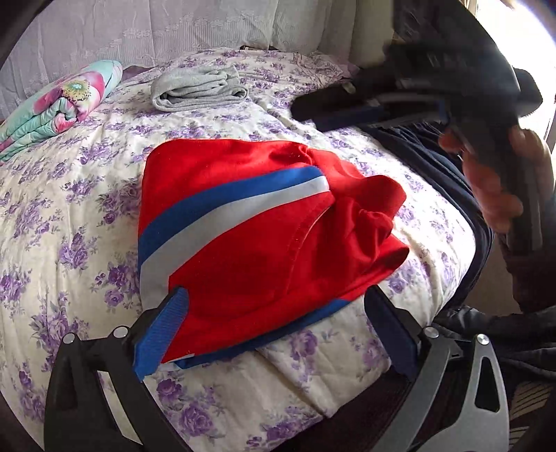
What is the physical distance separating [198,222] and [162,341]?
0.078 m

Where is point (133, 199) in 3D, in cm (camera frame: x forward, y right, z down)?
(18.2, -14.6, -2.9)

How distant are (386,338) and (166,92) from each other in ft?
1.643

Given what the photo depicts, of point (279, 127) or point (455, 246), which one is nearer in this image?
point (455, 246)

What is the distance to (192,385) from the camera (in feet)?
0.309

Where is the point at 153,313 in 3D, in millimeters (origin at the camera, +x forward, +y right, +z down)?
(77, -54, 37)

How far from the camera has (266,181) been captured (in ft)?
0.517

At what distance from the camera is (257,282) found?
118mm

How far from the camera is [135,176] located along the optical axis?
0.207 m

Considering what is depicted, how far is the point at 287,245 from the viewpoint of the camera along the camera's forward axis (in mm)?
130

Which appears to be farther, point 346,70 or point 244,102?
point 346,70

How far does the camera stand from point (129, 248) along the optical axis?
14.7cm

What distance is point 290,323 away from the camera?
12.6 cm

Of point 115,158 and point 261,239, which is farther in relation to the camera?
point 115,158

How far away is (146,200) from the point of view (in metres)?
0.144

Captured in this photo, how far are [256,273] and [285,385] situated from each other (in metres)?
0.074

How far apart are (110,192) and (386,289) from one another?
293mm
